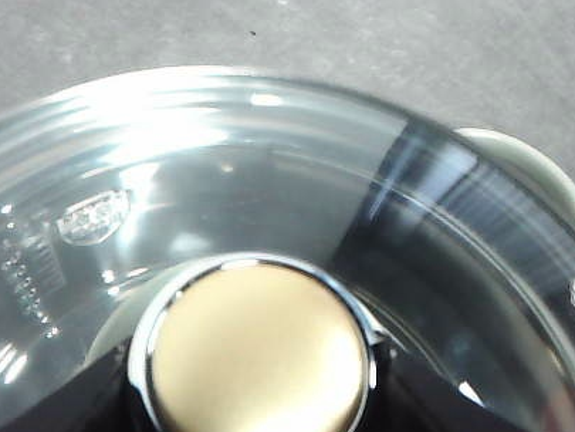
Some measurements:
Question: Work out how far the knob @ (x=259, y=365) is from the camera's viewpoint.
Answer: about 11.0cm

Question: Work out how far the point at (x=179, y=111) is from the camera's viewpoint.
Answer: about 20.1cm

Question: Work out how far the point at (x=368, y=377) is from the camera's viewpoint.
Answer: about 11.2cm

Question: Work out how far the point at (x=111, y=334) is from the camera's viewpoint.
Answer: about 14.4cm

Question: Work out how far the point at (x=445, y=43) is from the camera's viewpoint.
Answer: about 46.1cm

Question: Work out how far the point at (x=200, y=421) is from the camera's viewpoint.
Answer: about 10.4cm

